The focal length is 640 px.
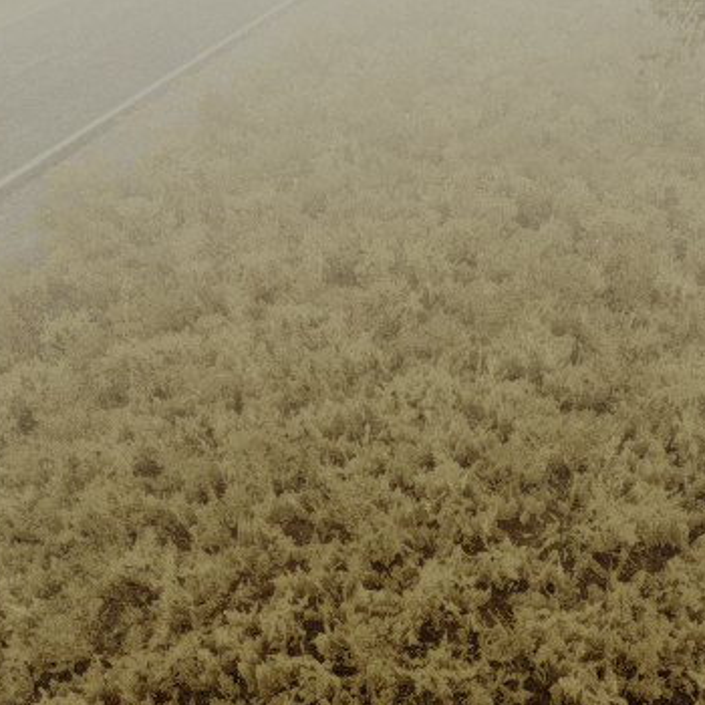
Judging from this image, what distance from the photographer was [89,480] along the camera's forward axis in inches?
269

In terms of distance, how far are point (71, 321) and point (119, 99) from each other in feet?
25.7

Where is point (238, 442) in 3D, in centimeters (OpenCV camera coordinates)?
(-106, 88, 630)

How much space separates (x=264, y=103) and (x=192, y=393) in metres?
7.45

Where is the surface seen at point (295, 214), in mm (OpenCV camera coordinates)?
(-774, -1959, 9689)

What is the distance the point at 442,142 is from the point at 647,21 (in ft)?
20.6

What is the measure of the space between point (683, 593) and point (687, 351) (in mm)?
3055

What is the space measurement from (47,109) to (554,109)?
9.95 metres

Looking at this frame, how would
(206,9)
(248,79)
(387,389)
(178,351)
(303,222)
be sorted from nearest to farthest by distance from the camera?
1. (387,389)
2. (178,351)
3. (303,222)
4. (248,79)
5. (206,9)

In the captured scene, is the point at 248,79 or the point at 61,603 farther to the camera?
the point at 248,79

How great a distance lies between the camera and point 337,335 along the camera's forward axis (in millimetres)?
7620

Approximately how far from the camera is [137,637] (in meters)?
5.49

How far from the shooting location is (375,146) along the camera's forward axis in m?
11.3

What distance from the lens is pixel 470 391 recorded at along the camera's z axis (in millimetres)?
6740

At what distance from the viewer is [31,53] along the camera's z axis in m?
16.8

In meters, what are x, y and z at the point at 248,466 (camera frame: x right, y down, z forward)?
(-1.00, 1.16, 6.50)

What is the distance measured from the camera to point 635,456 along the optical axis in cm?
587

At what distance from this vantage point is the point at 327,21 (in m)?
16.9

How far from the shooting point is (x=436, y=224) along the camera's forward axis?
9.38 m

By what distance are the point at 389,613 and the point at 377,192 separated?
272 inches

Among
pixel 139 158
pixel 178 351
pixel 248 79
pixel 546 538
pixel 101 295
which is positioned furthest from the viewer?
pixel 248 79

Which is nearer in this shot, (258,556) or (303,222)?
(258,556)
